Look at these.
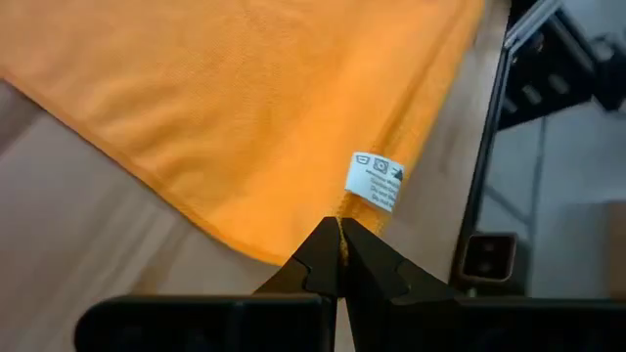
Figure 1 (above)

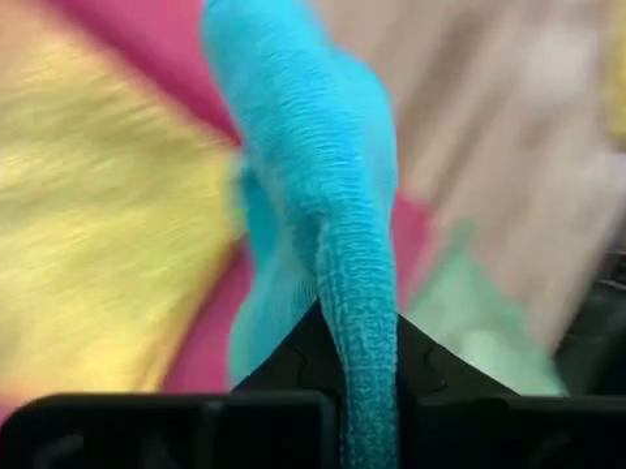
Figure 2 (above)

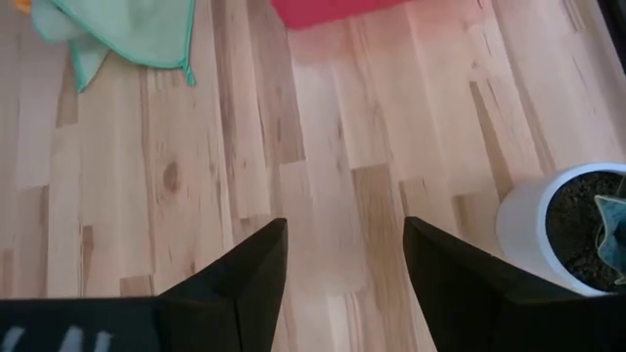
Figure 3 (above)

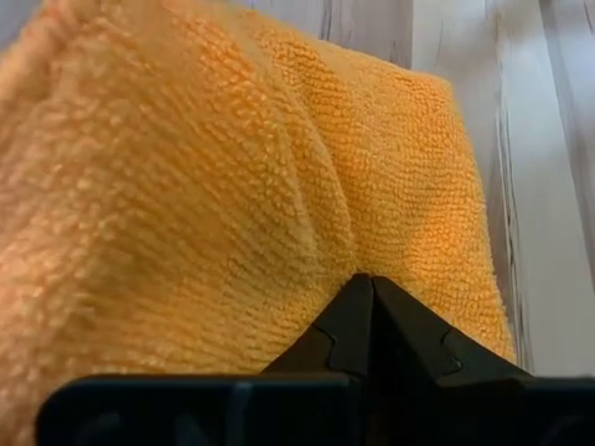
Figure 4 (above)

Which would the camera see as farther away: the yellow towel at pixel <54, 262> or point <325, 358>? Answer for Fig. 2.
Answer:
The yellow towel at pixel <54, 262>
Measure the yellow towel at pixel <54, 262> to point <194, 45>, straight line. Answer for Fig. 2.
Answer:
4.8in
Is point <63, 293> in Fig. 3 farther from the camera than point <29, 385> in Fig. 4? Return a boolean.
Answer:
True
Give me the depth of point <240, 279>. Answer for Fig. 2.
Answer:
10.1in
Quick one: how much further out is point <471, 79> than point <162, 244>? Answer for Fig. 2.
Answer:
4.9in
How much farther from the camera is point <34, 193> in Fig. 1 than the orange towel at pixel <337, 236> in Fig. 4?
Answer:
2.1in
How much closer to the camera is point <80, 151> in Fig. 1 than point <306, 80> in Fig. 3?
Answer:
6.7in
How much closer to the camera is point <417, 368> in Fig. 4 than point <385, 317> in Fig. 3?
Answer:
9.1in
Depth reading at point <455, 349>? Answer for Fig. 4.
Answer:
2.5in
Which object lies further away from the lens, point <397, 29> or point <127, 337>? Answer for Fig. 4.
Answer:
Point <397, 29>
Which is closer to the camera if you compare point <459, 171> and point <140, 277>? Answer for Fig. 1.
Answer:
Point <140, 277>
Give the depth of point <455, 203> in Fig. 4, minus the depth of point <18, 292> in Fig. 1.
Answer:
-1.2in
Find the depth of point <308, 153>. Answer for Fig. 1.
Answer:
9.6in
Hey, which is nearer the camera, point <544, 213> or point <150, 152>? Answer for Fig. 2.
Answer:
Point <150, 152>
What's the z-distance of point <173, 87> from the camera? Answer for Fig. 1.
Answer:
8.4in
